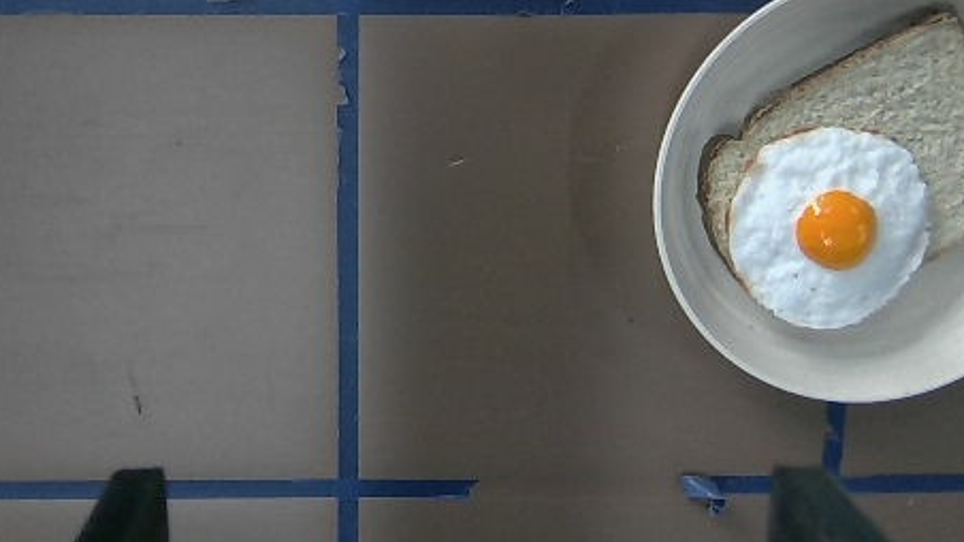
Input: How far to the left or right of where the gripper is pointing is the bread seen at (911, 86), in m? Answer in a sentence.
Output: Centering the tool tip on the bread seen at (911, 86) calls for a sideways translation of 0.221m right.
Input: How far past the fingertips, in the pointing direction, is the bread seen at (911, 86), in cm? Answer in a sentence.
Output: The approach depth from the fingertips to the bread seen at (911, 86) is about 28.9cm.
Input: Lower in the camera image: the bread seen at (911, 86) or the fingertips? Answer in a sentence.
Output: The fingertips are lower in the camera image.
